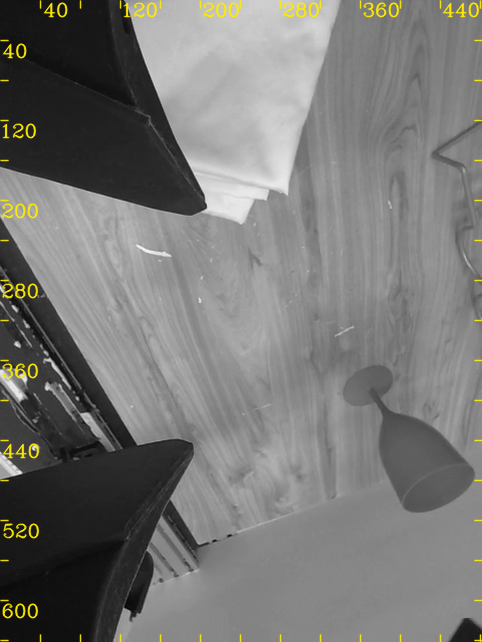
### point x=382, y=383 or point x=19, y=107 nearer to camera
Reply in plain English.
Point x=19, y=107 is closer to the camera.

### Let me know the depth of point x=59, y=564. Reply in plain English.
The depth is 2.8 in.

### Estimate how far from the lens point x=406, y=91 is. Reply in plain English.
Looks like 13.4 in.

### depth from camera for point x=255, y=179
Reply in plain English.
Its depth is about 12.9 in.

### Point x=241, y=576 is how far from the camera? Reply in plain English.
Estimated at 27.9 in.

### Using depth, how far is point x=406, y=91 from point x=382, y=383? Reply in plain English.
They're about 14.1 in apart.

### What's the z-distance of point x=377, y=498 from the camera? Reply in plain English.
That's 30.0 in.

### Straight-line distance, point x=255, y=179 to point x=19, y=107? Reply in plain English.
That's roughly 10.4 in.

